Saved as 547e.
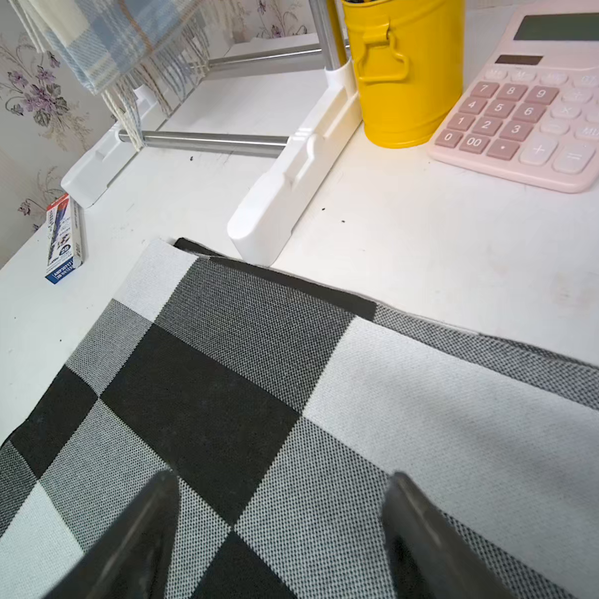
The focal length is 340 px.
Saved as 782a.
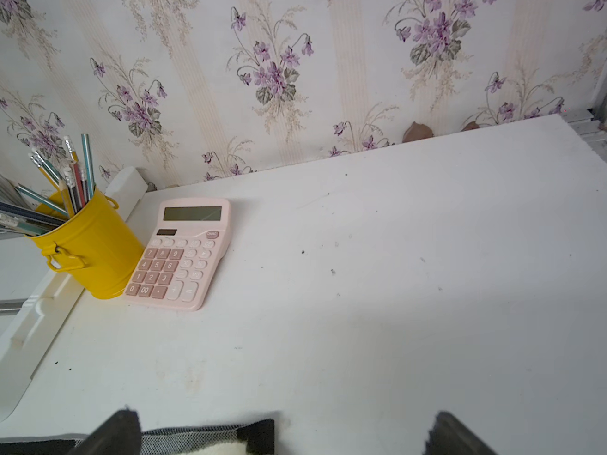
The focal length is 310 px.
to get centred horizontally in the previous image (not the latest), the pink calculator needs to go left.
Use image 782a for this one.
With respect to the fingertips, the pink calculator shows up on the left side of the frame.
